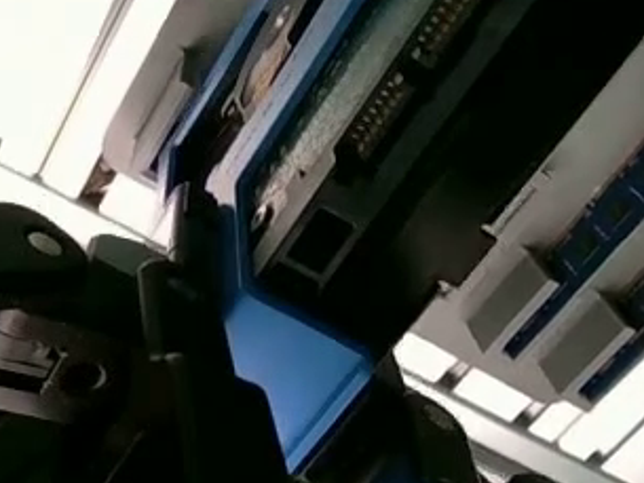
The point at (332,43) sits 140 millimeters from the camera.
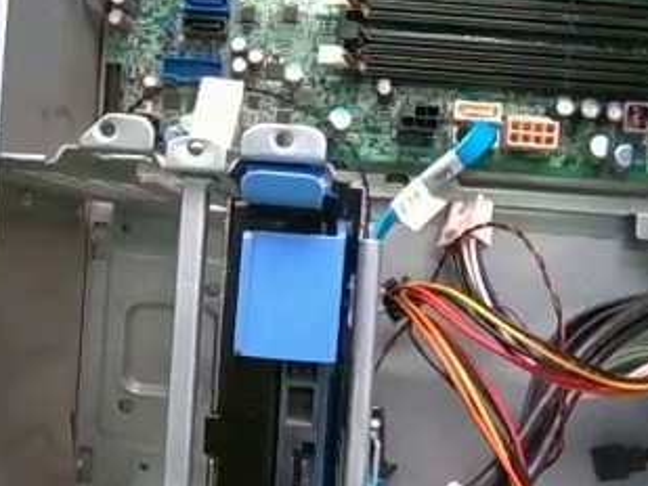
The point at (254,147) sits 168 millimeters from the camera.
